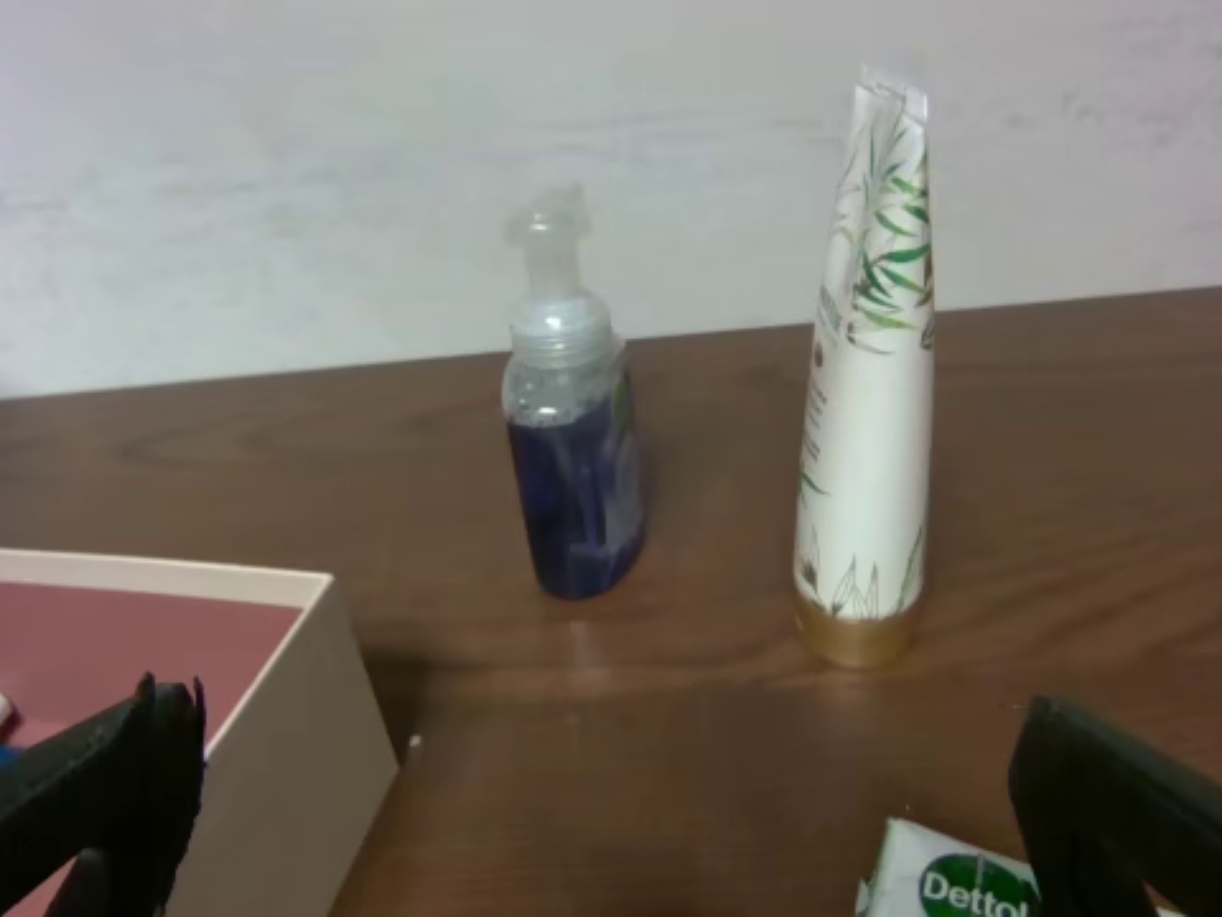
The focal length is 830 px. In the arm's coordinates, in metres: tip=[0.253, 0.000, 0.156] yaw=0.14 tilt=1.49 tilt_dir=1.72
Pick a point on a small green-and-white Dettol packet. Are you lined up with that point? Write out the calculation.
Small green-and-white Dettol packet: at (943, 877)
Spot straight below the gripper: below the image
Gap right in the image ≈ 0.070 m
Gap up in the image ≈ 0.069 m
Image right, in the arm's axes = (cos(yaw), sin(yaw)) = (cos(0.14), sin(0.14)) = (0.990, 0.140)
Image up, in the arm's axes = (-sin(yaw), cos(yaw)) = (-0.140, 0.990)
Move = gap right * image right + gap up * image up = 0.070 * (0.990, 0.140) + 0.069 * (-0.140, 0.990) = (0.060, 0.078) m
Goal = tip + move = (0.253, 0.000) + (0.060, 0.078) = (0.313, 0.078) m
Distance to move = sqrt(0.060^2 + 0.078^2) = 0.098 m
Lined up (within 0.02 m)? 0.098 >= 0.02, so no
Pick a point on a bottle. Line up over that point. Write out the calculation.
Bottle: at (568, 393)
Spot straight below the gripper: below the image
Gap right in the image ≈ -0.024 m
Gap up in the image ≈ 0.231 m
Image right, in the arm's axes = (cos(yaw), sin(yaw)) = (cos(0.14), sin(0.14)) = (0.990, 0.140)
Image up, in the arm's axes = (-sin(yaw), cos(yaw)) = (-0.140, 0.990)
Move = gap right * image right + gap up * image up = -0.024 * (0.990, 0.140) + 0.231 * (-0.140, 0.990) = (-0.056, 0.225) m
Goal = tip + move = (0.253, 0.000) + (-0.056, 0.225) = (0.197, 0.225) m
Distance to move = sqrt((-0.056)^2 + 0.225^2) = 0.232 m
Lined up before moving (within 0.02 m)? 0.232 >= 0.02, so no
